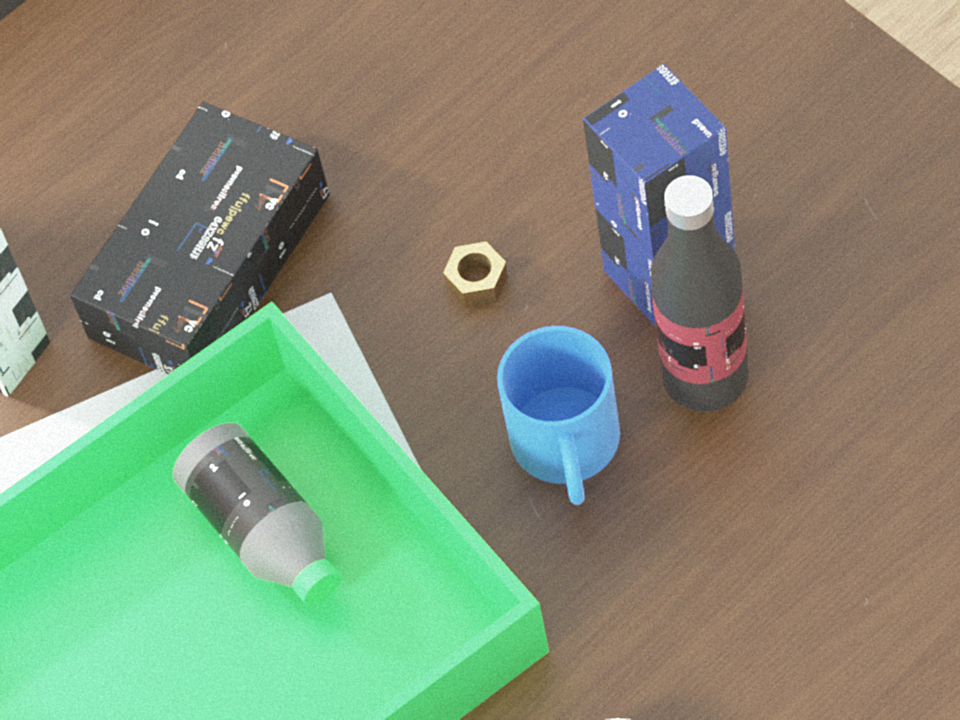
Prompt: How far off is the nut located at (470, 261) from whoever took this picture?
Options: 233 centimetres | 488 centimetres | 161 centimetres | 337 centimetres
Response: 233 centimetres

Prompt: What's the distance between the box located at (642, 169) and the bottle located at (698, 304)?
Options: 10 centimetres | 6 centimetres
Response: 10 centimetres

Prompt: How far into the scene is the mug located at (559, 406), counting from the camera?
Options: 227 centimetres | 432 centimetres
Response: 227 centimetres

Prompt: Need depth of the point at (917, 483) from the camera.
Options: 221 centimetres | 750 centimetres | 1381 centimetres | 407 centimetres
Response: 221 centimetres

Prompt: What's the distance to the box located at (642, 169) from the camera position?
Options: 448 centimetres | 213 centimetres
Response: 213 centimetres

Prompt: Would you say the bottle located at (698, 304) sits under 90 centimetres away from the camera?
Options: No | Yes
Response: No

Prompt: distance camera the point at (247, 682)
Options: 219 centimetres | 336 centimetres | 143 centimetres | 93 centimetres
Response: 219 centimetres

